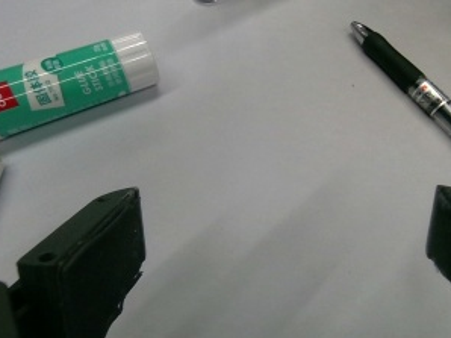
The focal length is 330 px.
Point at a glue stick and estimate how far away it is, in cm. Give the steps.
Position in the image: (9, 100)
Edge pixels: (27, 63), (47, 121)
Span in the image = √((47 - 27)² + (121 - 63)²) = 61 px
Actual span ≈ 2.4 cm
Depth = focal length · actual span / span in the image = 330 · 2.4 / 61 = 13.0 cm
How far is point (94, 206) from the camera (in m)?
0.082
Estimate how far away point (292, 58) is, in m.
0.184
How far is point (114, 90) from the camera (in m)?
0.148
